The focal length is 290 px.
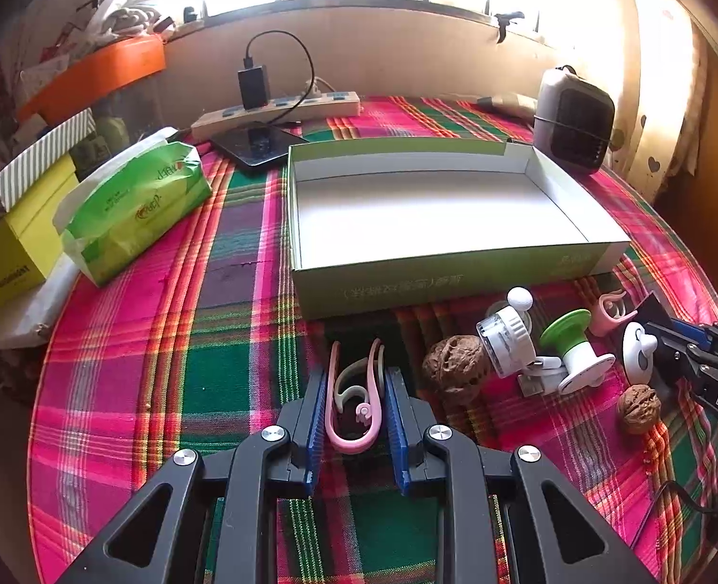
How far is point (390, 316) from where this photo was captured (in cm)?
14.9

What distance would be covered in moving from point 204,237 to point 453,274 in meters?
0.174

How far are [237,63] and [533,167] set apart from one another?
0.517m

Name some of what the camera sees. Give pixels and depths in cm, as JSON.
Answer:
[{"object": "plaid cloth", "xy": [202, 349], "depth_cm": 13.7}, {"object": "pink clip", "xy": [355, 398], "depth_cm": 11.3}, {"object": "empty box", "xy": [451, 278], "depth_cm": 14.0}, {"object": "walnut", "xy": [455, 366], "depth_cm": 10.5}]

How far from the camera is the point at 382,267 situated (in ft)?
0.412

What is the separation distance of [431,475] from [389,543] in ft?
0.172

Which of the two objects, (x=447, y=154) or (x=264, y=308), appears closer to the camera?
(x=264, y=308)

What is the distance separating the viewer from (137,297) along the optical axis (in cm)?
15.8

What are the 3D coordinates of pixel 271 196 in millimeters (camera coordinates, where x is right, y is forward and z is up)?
(-71, 224, 78)

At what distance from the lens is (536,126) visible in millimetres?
275

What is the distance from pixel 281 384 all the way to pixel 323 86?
502 mm

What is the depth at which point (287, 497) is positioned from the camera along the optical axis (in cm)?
6.3

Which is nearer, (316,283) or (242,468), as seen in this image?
(242,468)

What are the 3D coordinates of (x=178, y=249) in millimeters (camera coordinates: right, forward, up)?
(-134, 188, 33)

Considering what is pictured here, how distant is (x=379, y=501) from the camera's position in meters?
0.094

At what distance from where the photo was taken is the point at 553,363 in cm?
11.3

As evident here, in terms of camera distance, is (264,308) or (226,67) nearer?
(264,308)

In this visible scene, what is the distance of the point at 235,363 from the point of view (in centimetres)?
13.2
